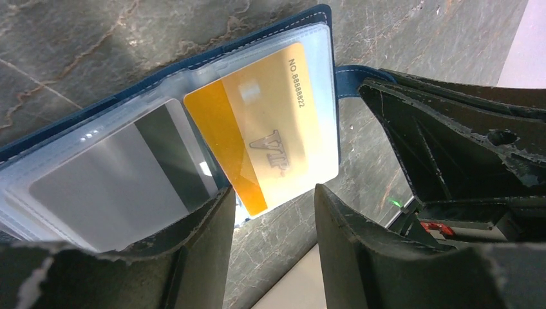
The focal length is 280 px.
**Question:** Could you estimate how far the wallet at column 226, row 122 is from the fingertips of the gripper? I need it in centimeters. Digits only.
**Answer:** 5

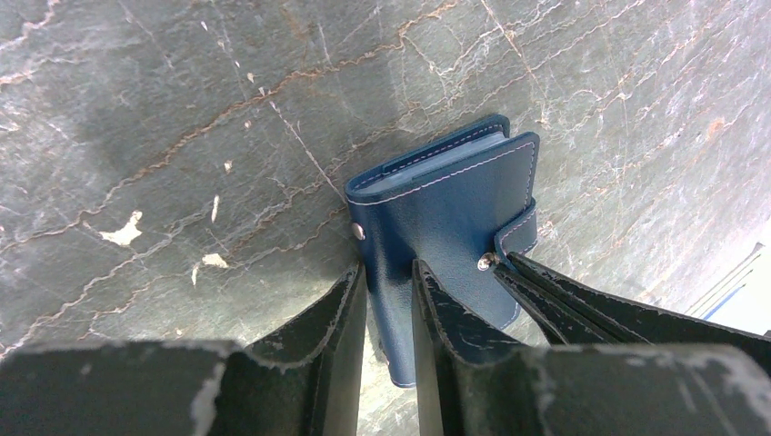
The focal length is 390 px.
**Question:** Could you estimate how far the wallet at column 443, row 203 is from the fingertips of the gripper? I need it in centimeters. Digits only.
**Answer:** 3

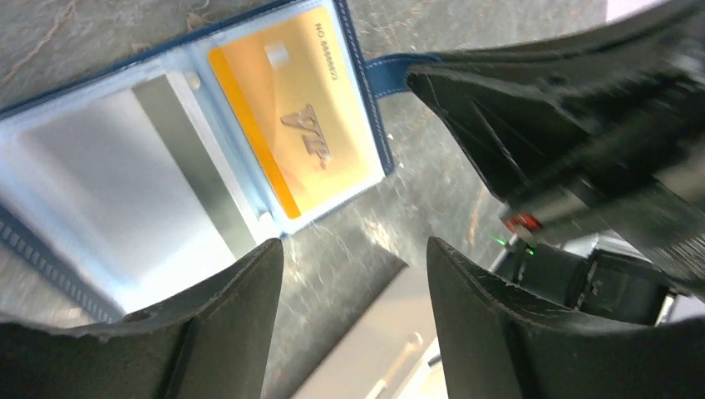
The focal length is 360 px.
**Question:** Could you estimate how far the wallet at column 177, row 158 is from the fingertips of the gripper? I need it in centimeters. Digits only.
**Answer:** 8

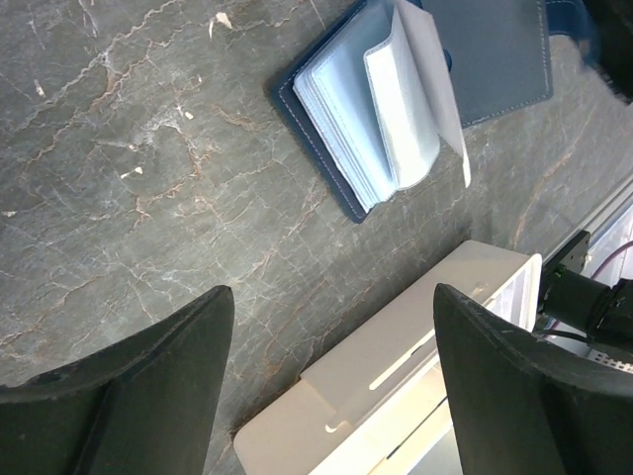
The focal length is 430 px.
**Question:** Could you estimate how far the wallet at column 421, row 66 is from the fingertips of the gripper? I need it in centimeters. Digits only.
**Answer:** 13

